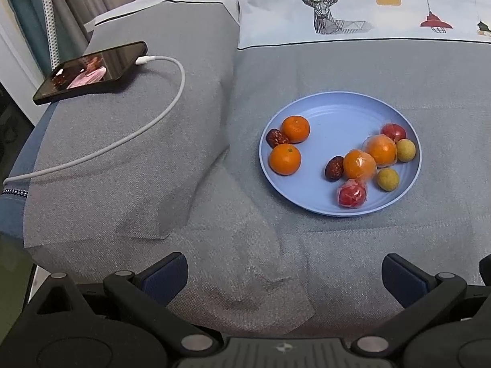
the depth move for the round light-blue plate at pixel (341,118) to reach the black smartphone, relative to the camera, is closer
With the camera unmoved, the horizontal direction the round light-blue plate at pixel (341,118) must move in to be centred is left.
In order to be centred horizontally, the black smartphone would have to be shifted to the right.
